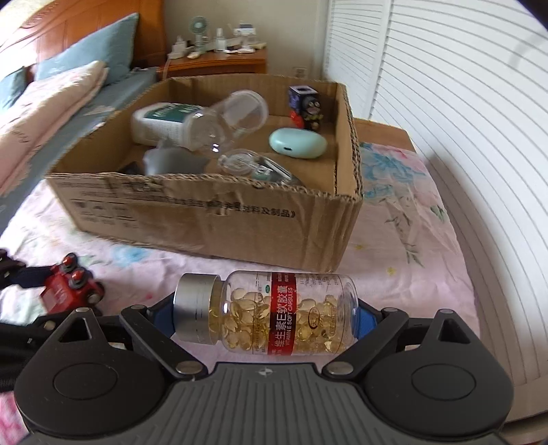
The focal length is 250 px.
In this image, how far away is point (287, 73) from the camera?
1273 millimetres

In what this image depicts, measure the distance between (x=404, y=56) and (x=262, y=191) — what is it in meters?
0.583

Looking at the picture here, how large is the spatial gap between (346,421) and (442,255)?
214 mm

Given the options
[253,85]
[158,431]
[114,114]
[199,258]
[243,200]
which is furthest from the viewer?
[253,85]

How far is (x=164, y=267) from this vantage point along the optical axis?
0.193m

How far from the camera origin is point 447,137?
0.345 m

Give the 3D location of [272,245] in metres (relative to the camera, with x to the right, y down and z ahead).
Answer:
(0.005, 0.007, 0.167)

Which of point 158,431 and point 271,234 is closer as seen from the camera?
point 158,431

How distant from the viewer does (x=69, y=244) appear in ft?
0.680

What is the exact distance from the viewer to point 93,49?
73.4 cm

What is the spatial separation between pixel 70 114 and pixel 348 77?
3.615 feet

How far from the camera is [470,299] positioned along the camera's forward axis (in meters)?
0.164

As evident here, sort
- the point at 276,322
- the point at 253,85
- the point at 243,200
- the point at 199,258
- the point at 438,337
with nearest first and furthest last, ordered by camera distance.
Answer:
the point at 438,337 → the point at 276,322 → the point at 243,200 → the point at 199,258 → the point at 253,85

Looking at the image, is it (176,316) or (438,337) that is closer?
(438,337)

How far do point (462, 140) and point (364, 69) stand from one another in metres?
0.570

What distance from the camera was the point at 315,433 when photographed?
0.036m

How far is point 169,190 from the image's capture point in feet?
0.479

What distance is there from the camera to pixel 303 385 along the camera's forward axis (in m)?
0.050

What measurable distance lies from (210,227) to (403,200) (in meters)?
0.200

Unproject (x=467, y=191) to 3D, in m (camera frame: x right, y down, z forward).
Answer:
(0.328, -0.070, 0.313)

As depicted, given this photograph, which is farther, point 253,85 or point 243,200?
point 253,85

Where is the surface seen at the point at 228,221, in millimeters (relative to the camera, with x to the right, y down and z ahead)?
(-23, -8, 158)

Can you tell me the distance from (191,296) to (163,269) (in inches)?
3.85
